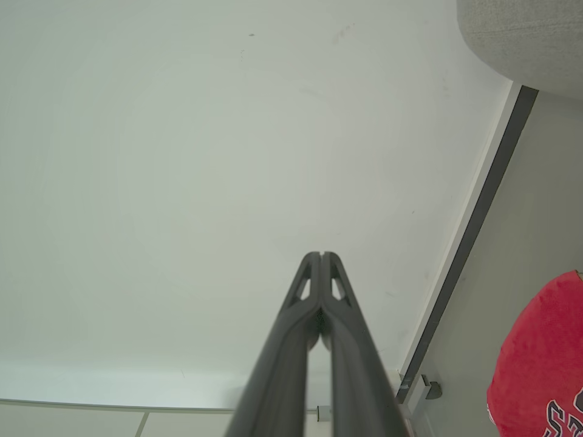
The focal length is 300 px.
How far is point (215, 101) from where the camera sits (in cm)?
63.1

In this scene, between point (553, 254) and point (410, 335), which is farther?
point (410, 335)

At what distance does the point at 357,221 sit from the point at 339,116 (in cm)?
25.9

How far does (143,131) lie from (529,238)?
84.6 centimetres

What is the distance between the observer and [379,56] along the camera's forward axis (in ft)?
1.89

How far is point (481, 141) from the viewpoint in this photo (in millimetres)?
643

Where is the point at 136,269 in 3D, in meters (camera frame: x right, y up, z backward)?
(-0.412, -0.139, -0.834)

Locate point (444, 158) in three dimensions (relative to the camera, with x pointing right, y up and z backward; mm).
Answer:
(351, 140, -664)

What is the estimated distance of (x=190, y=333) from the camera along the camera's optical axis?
3.133 feet

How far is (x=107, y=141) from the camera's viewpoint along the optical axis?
676mm

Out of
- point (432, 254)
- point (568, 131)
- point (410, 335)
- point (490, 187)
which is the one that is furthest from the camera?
point (410, 335)

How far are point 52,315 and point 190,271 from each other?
0.47 meters

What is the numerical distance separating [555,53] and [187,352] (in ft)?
3.68

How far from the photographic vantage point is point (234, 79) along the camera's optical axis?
2.002 ft

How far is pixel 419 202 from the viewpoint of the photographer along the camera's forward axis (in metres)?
0.72

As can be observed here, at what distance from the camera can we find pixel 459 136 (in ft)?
2.10

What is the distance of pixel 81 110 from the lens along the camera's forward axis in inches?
25.44

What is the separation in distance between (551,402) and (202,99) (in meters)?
0.79

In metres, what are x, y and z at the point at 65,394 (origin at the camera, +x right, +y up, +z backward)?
(-0.785, -0.609, -1.042)

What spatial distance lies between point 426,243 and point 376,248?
0.451 ft

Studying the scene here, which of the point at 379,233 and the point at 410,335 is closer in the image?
the point at 379,233

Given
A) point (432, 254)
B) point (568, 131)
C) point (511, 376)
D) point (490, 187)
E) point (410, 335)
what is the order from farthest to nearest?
point (410, 335) → point (432, 254) → point (490, 187) → point (568, 131) → point (511, 376)

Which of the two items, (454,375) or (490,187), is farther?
(454,375)
